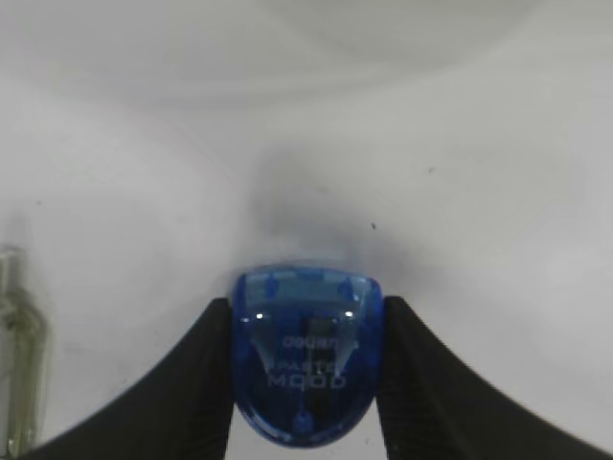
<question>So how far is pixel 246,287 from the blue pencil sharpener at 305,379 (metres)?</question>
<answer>0.024 m</answer>
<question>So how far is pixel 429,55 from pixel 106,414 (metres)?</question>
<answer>0.102 m</answer>
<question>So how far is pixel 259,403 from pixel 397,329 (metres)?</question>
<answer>0.036 m</answer>
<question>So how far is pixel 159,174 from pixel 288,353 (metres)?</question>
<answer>0.052 m</answer>
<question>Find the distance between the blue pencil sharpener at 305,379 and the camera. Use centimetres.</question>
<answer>10.5 cm</answer>
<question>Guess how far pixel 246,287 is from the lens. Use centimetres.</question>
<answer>10.9 cm</answer>
